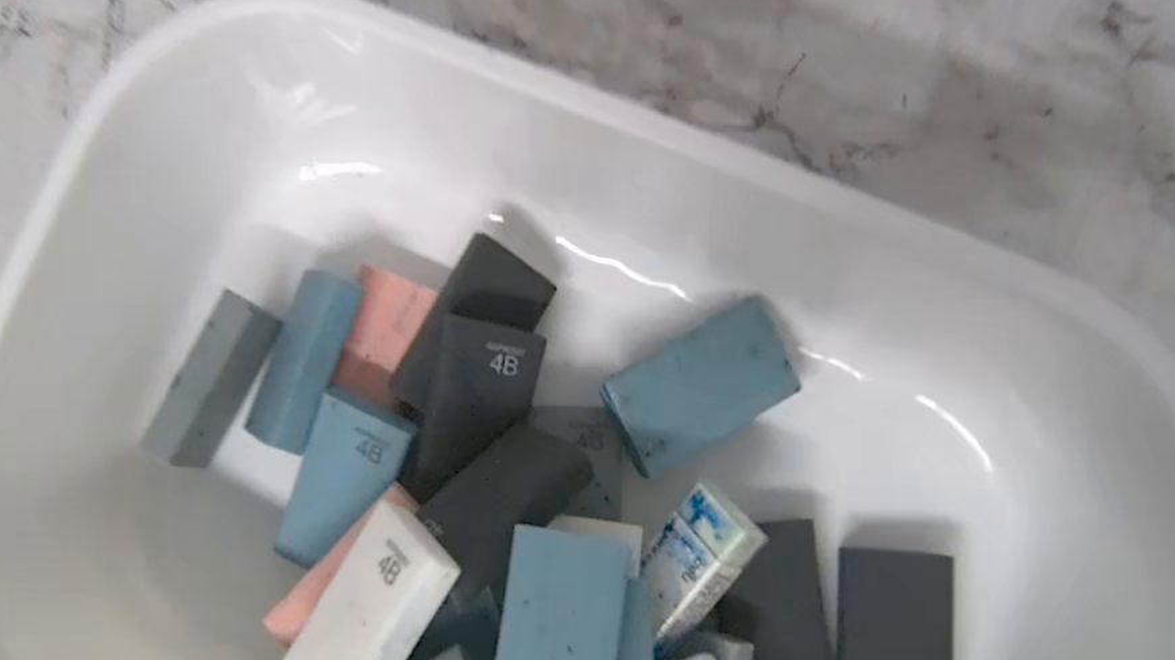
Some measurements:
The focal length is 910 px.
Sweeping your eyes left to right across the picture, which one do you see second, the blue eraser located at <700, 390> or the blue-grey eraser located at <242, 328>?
the blue eraser

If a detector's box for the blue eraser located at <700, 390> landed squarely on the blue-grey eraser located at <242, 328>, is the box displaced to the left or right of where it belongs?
left

